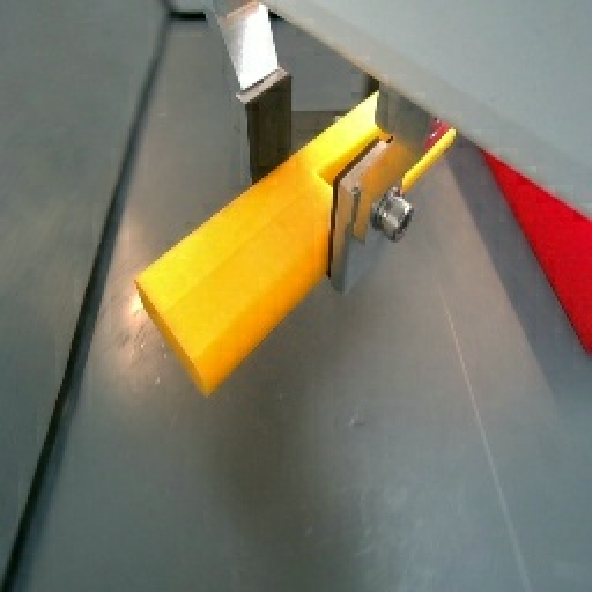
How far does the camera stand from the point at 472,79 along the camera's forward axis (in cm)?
6.1

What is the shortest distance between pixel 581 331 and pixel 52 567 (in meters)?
0.331

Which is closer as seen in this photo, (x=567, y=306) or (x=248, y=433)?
(x=248, y=433)

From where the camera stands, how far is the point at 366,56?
0.075 metres

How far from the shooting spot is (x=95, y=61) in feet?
1.085

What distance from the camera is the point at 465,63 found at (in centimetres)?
6.0

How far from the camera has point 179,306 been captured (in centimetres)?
12.8

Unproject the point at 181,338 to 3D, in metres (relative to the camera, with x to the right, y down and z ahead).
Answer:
(-0.037, 0.011, 0.123)

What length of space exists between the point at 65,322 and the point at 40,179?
0.083m

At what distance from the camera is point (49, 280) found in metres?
0.230

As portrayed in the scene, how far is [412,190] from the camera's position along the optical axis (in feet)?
1.014

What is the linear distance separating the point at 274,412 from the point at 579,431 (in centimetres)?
18.1

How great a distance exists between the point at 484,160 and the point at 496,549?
0.252m

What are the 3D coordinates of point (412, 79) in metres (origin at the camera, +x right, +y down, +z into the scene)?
(0.024, -0.031, 0.069)

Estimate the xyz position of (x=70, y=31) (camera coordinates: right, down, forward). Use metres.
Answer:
(-0.196, -0.178, 0.320)

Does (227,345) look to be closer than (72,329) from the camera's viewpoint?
Yes

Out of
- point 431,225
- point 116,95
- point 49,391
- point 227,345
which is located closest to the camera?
point 227,345

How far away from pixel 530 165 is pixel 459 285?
218mm

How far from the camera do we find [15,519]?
0.178 metres

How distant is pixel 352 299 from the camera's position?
25.6 centimetres

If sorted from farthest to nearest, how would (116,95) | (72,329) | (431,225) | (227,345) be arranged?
(116,95) → (431,225) → (72,329) → (227,345)

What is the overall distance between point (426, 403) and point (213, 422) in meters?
0.129
